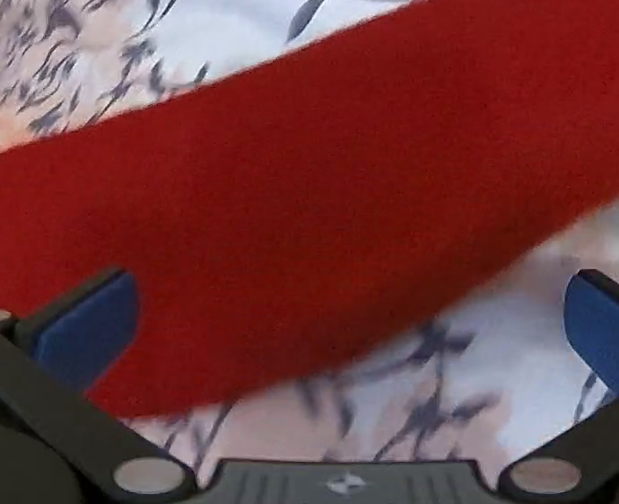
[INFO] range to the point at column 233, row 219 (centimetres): 21.7
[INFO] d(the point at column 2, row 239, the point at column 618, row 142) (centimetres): 23.9
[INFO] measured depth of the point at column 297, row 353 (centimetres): 19.4
